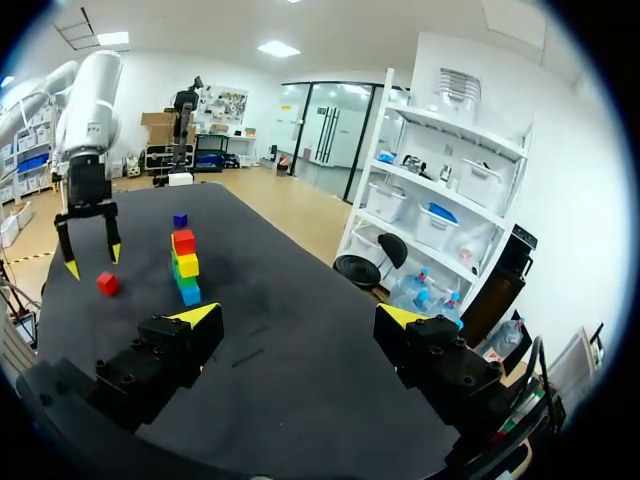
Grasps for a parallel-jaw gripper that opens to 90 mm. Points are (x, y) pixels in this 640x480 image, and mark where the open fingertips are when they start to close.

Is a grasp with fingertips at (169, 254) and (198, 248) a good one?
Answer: Yes

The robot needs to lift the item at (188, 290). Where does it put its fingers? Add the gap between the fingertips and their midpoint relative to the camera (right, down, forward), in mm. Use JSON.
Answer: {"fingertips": [[169, 254], [199, 248]], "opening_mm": 54, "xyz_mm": [-201, 30, 306]}

